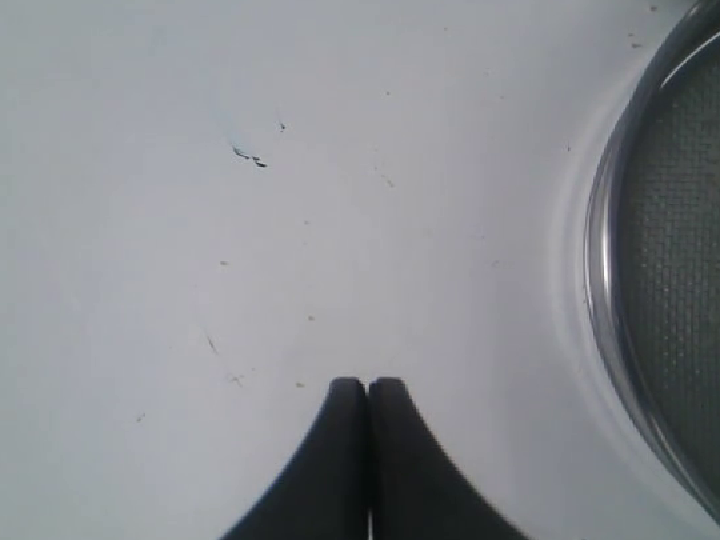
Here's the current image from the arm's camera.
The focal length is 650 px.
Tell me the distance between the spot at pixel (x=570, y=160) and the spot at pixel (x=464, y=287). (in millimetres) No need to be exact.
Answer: 58 mm
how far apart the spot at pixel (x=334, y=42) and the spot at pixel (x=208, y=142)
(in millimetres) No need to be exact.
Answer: 60 mm
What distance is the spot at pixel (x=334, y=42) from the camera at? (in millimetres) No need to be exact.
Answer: 244 mm
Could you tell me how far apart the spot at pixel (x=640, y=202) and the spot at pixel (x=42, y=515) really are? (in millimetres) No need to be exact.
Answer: 232 mm
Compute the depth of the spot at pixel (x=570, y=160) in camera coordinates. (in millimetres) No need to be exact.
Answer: 232 mm
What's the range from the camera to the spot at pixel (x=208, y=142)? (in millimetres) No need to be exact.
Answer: 244 mm
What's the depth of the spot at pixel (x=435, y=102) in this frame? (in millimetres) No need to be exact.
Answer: 239 mm
